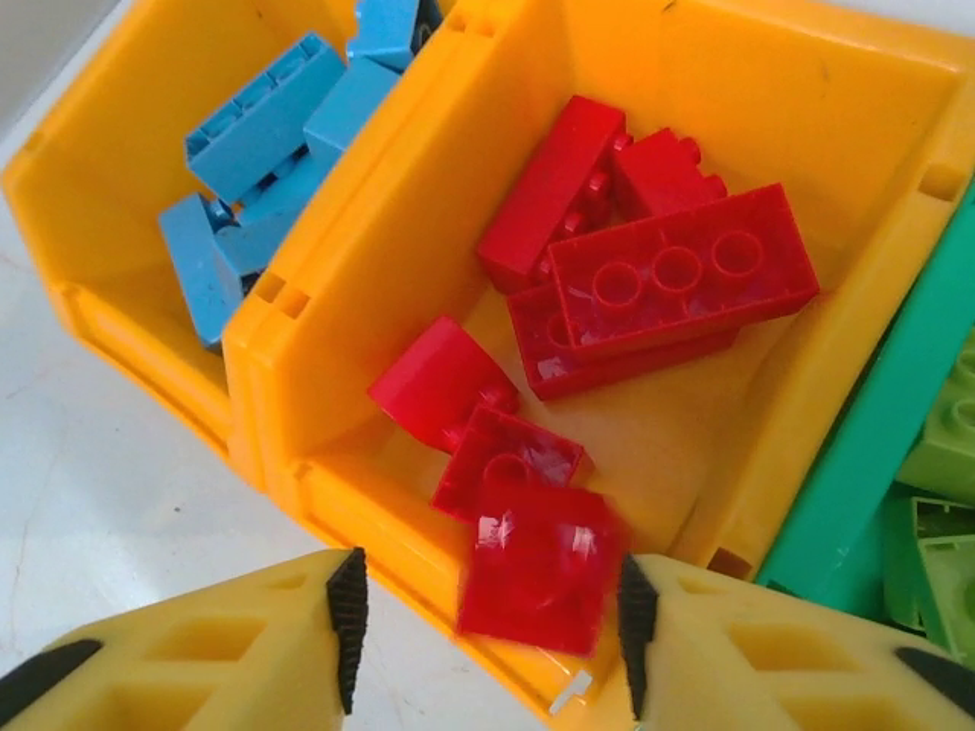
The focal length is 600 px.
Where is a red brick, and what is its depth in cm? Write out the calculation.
Pixel: (537, 567)
Edge pixels: (529, 643), (560, 488)
Span in pixels = √((560 − 529)² + (643 − 488)²) = 158 px
Physical span ≈ 3.6 cm
Depth = focal length × physical span / span in pixels = 600 × 3.6 / 158 = 13.7 cm
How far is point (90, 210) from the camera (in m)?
0.212
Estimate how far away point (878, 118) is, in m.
0.136
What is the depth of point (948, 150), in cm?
12.0
